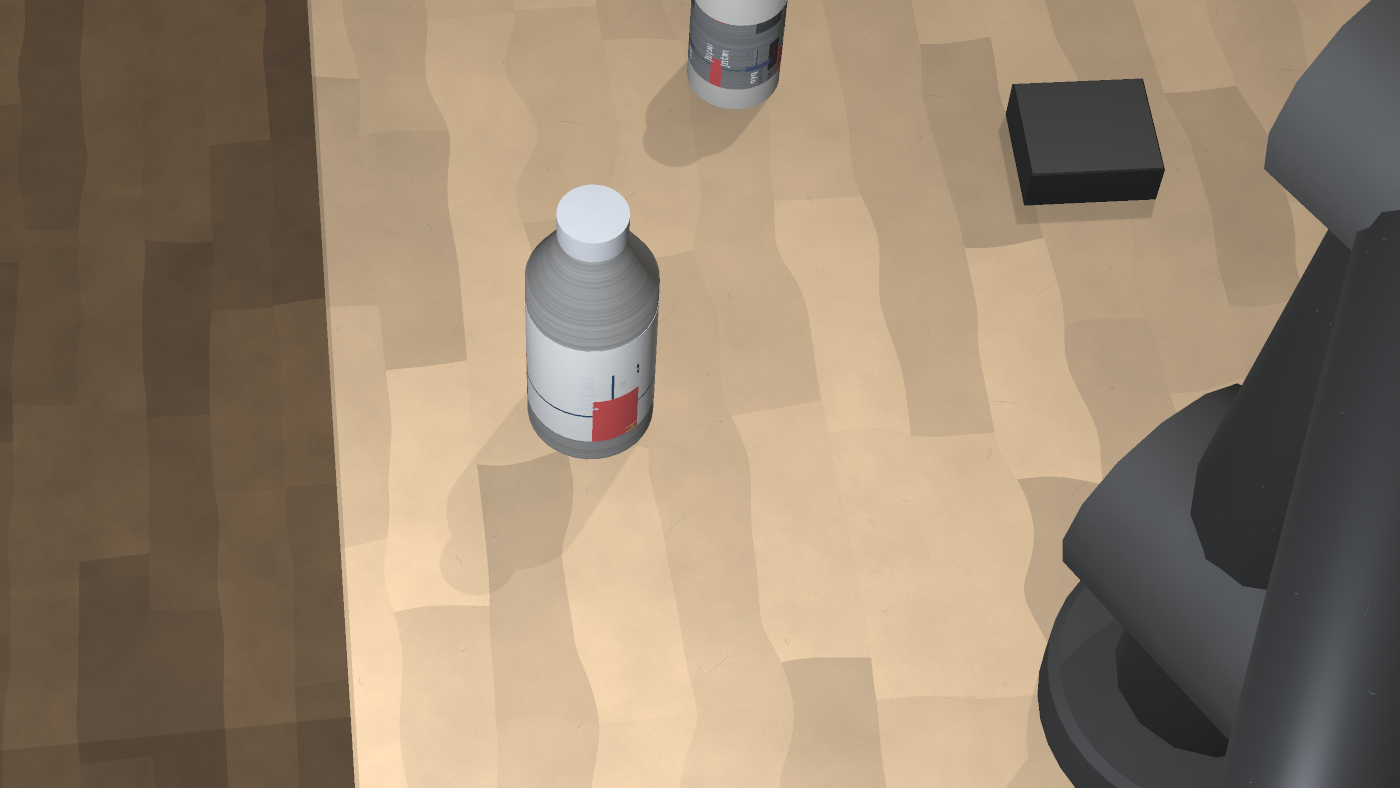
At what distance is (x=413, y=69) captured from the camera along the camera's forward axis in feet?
4.160

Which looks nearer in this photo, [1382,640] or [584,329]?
[1382,640]

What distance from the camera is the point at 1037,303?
3.958 feet

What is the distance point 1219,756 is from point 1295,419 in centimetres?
20.8

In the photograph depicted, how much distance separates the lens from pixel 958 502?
3.755 ft

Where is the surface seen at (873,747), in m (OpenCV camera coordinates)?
(0.073, 0.148, 1.077)

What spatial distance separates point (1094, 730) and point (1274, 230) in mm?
310

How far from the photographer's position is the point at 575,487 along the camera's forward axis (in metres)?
1.140

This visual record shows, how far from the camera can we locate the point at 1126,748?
3.422ft

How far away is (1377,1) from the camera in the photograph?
802 mm

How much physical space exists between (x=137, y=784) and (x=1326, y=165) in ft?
4.051

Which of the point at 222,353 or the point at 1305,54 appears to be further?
the point at 222,353

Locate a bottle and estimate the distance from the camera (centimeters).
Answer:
(591, 328), 106.4 centimeters

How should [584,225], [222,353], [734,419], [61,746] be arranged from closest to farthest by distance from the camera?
[584,225]
[734,419]
[61,746]
[222,353]

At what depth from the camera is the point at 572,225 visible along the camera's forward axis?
1.040 m

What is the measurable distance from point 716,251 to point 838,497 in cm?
14.5

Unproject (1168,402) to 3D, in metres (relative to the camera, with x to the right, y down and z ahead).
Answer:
(0.215, 0.004, 1.179)

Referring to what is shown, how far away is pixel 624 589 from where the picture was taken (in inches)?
43.82
